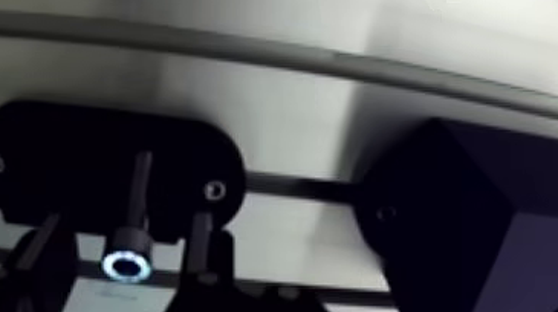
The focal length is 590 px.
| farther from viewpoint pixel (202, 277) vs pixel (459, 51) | pixel (459, 51) |
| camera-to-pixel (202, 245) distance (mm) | 152 |
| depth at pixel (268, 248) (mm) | 235 |
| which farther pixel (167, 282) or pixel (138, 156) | pixel (167, 282) |
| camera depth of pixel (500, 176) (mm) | 176 |
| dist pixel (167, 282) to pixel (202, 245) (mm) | 98 |
